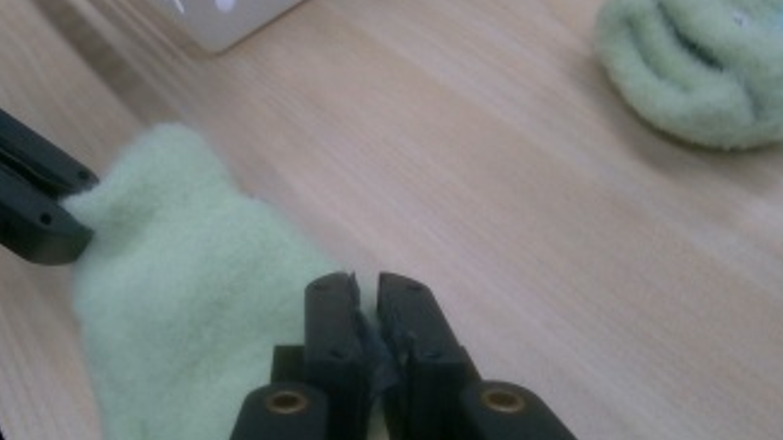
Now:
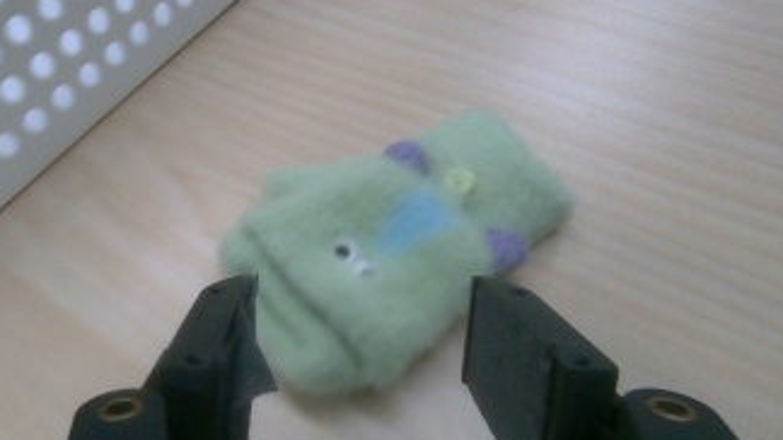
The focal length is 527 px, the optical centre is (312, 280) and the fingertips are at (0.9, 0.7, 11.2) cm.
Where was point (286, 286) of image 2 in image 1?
[678, 38]
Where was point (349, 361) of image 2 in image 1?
[747, 107]
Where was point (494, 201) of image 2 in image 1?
out of view
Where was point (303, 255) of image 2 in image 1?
[710, 4]
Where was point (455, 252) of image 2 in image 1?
out of view
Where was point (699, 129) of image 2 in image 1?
out of view
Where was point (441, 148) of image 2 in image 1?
out of view
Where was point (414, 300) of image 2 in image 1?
out of view
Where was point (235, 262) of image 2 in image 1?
[624, 13]
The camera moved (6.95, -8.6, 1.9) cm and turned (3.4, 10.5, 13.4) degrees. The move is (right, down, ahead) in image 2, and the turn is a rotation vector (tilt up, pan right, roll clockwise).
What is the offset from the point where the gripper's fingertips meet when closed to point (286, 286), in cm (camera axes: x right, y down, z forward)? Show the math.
In image 1: (678, 38)
Lens distortion: small
Without the rotation = (678, 38) rotated by (-3.4, -10.5, -13.4) degrees = (490, 36)
Shift in y = 36 - 286 = -250 px
Pixels from centre = 36 - 280 = -244 px
Depth = (focal length * move down - pixels from centre * move ahead) / shift = (527 * (-8.6) - (-244) * 1.9) / (-250) = (-4532.2 - (-463.6)) / (-250) = -4068.6 / (-250) = 16.3 cm
Right of the camera = (x - centre x) * depth / focal length = (286 - 312) * 16.3 / 527 = -0.8 cm
Down from the camera = (y - centre y) * depth / focal length = (286 - 280) * 16.3 / 527 = 0.2 cm
Offset = (right, down, depth) - fingertips = (-0.8, 0.2, 16.3) - (0.9, 0.7, 11.2) = (-1.7, -0.5, 5.1) cm
If I closed now, would that point be between the fingertips? no
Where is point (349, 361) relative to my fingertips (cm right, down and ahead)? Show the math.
In image 1: (747, 107)
Lens distortion: small
Without the rotation = (747, 107) rotated by (-3.4, -10.5, -13.4) degrees = (559, 85)
Shift in y = 85 - 361 = -276 px
Pixels from centre = 85 - 280 = -195 px
Depth = (focal length * move down - pixels from centre * move ahead) / shift = (527 * (-8.6) - (-195) * 1.9) / (-276) = (-4532.2 - (-370.5)) / (-276) = -4161.7 / (-276) = 15.1 cm
Right of the camera = (x - centre x) * depth / focal length = (349 - 312) * 15.1 / 527 = 1.1 cm
Down from the camera = (y - centre y) * depth / focal length = (361 - 280) * 15.1 / 527 = 2.3 cm
Offset = (right, down, depth) - fingertips = (1.1, 2.3, 15.1) - (0.9, 0.7, 11.2) = (0.2, 1.6, 3.9) cm
If I closed now, would that point be between the fingertips? no
